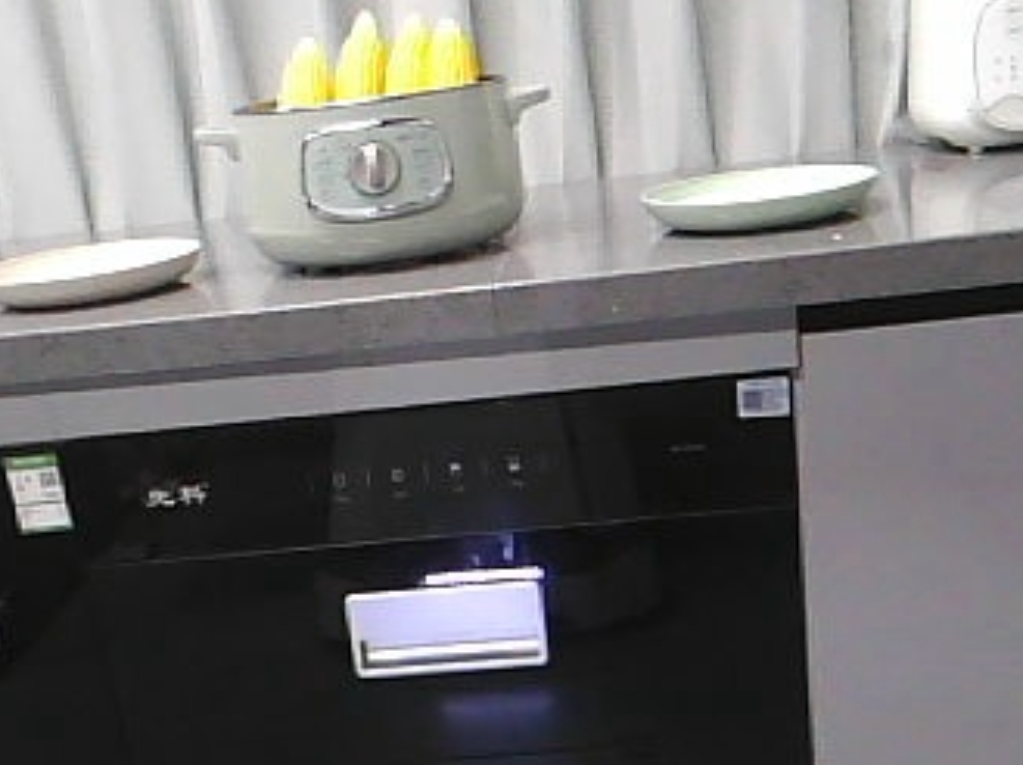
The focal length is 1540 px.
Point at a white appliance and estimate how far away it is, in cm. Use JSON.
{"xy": [1021, 1], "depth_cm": 144.5}
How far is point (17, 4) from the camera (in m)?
1.721
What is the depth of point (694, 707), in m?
1.301
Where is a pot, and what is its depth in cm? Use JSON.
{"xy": [384, 175], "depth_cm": 121.7}
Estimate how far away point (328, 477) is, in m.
1.236
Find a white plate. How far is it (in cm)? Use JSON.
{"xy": [800, 191], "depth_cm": 125.5}
